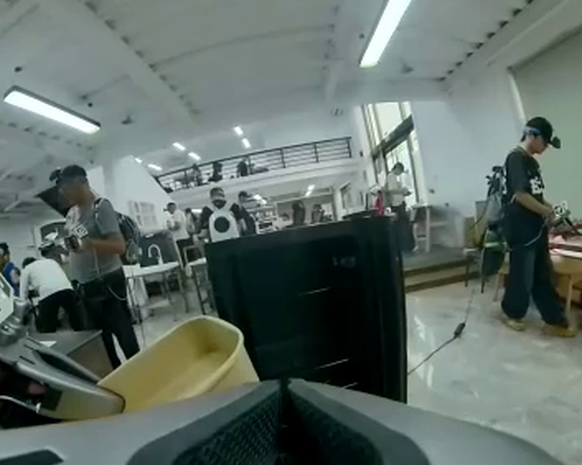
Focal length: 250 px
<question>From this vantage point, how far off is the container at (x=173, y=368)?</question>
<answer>21 cm</answer>
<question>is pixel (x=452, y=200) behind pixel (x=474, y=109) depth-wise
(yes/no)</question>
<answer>Yes</answer>
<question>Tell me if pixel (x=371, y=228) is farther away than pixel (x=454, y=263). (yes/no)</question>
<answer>No</answer>
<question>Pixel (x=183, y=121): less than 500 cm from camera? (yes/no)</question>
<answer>Yes</answer>
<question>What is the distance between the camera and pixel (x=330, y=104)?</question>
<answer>337 cm</answer>
